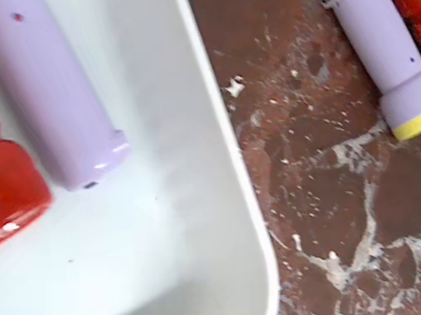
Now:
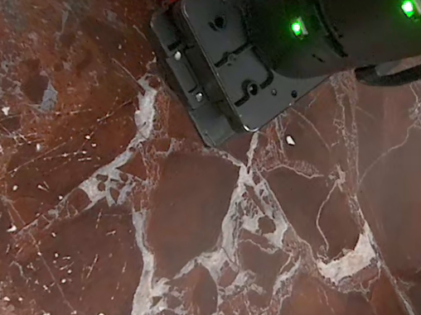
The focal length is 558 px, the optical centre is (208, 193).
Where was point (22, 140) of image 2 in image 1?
[301, 98]
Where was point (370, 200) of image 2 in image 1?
out of view
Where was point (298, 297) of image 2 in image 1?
out of view
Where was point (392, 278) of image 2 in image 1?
out of view
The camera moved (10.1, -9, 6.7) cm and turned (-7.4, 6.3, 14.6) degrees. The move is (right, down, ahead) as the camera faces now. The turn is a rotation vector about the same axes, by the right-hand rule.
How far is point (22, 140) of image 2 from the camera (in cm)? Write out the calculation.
In image 1: (301, 98)
Lens distortion: small, but non-square pixels can throw off triangulation
Depth: about 30.7 cm
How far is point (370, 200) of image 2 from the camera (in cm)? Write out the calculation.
In image 1: out of view, so can't triangulate
Depth: about 43.8 cm
